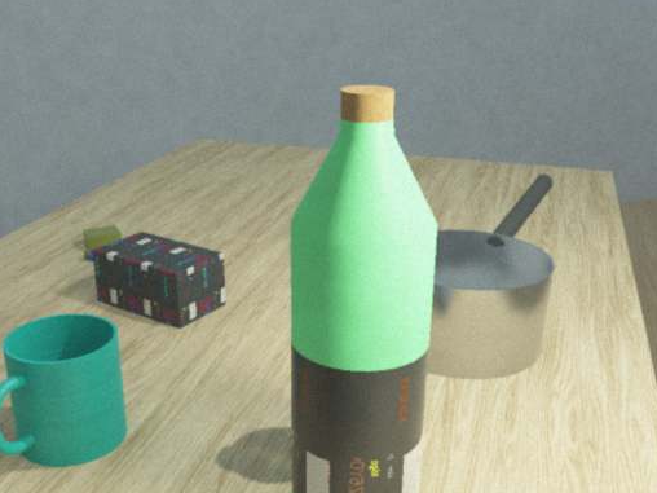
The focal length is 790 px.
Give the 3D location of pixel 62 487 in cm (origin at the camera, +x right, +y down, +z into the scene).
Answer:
(-20.3, 18.4, 60.0)

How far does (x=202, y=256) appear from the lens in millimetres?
879

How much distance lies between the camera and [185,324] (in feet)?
2.822

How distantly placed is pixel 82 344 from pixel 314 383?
0.288m

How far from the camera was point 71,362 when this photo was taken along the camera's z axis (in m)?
0.596

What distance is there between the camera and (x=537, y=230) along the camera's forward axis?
117.3 cm

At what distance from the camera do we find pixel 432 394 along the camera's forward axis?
2.411ft

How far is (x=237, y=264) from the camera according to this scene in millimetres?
1033

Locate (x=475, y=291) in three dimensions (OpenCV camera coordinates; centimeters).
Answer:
(13.5, 4.2, 72.6)

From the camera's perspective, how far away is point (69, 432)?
61.4 cm

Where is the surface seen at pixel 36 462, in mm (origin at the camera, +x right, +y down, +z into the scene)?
(-232, 173, 626)

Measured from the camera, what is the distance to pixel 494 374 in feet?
2.499

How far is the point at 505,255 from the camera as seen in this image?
871 mm
